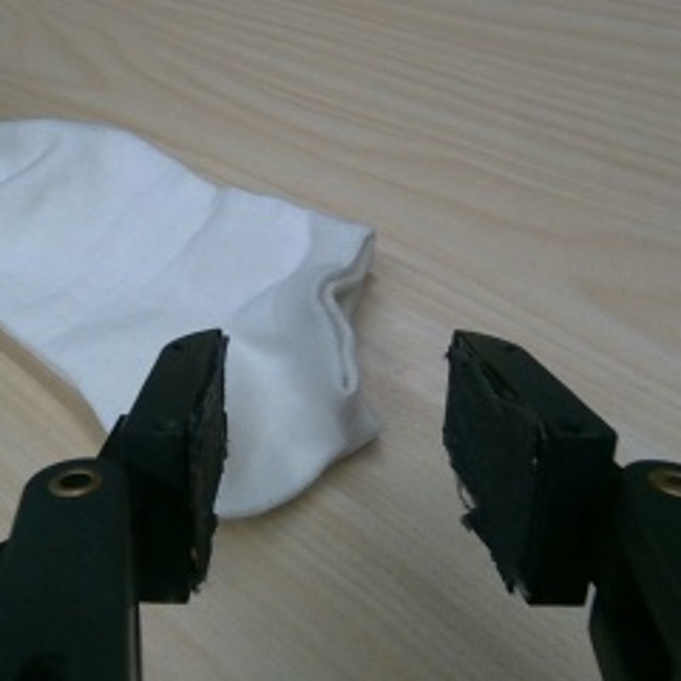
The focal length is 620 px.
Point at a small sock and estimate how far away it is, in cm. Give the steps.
Pixel: (114, 256)
Edge pixels: (78, 388), (228, 188)
Size in the image = sqrt((228 - 78)**2 + (388 - 188)**2) = 250 px
Actual size ~ 7.9 cm
Distance = focal length * actual size / size in the image = 620 * 7.9 / 250 = 19.6 cm
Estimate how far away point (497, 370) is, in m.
0.08
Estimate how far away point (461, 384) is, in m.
0.09
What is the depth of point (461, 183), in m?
0.20
